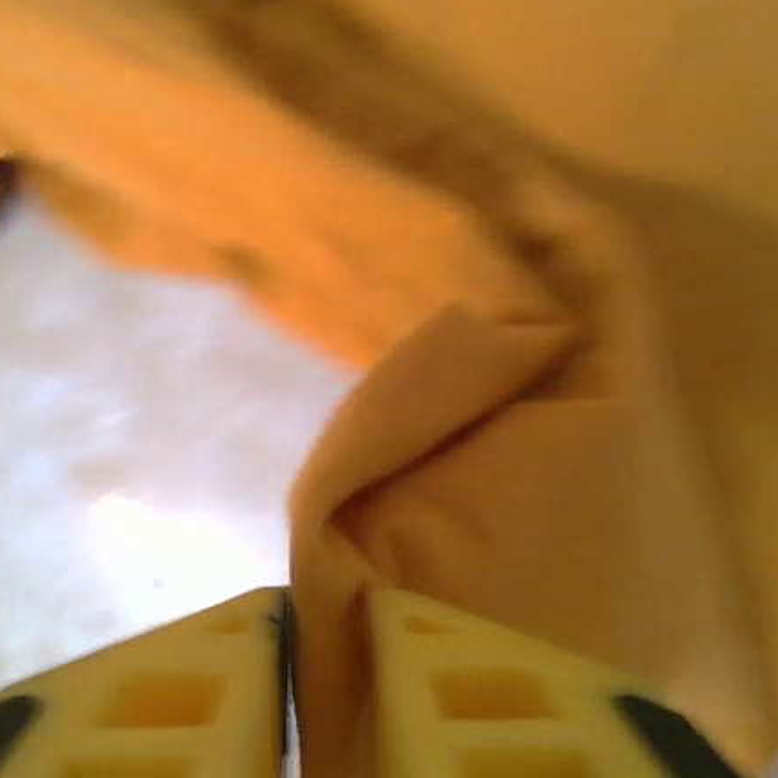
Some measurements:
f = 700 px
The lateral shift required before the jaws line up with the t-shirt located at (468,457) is 1.2 inches right.
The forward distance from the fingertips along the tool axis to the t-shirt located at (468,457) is 2.3 inches.
